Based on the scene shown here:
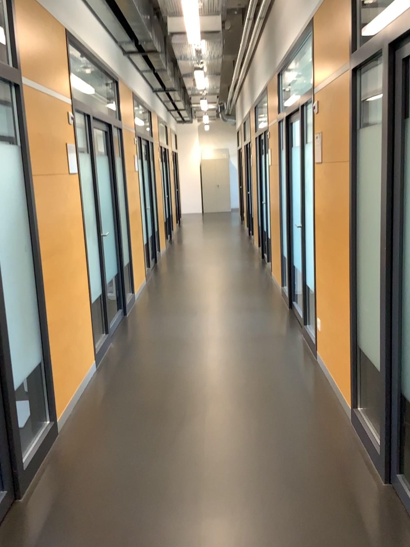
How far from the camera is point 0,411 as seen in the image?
2515 mm

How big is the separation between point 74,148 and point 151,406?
1.93m

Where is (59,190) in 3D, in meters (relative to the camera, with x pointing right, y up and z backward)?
(-0.95, 0.54, -3.46)

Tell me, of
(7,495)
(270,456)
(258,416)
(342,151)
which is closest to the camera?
(7,495)

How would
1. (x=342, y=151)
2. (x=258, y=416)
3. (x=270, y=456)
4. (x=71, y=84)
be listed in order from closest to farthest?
(x=270, y=456)
(x=342, y=151)
(x=258, y=416)
(x=71, y=84)

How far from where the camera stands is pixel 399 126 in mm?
2175

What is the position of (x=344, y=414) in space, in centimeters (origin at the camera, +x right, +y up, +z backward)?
(88, -89, -336)

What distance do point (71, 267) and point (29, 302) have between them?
2.55 ft

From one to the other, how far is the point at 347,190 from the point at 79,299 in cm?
204

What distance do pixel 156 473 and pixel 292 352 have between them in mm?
2036

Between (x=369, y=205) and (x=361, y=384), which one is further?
(x=361, y=384)

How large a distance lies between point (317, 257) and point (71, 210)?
175 cm

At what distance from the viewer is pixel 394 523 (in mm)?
2343

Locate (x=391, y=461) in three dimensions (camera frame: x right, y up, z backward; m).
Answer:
(0.91, -0.91, -2.59)

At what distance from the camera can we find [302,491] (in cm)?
261

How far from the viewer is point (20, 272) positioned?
2845 mm

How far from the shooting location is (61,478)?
112 inches

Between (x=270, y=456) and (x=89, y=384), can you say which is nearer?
(x=270, y=456)

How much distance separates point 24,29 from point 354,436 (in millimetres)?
2981

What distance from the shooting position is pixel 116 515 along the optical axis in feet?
8.21

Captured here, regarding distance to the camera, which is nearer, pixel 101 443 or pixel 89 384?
pixel 101 443

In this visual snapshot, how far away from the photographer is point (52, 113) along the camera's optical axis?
3.30 metres

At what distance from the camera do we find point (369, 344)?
9.25ft
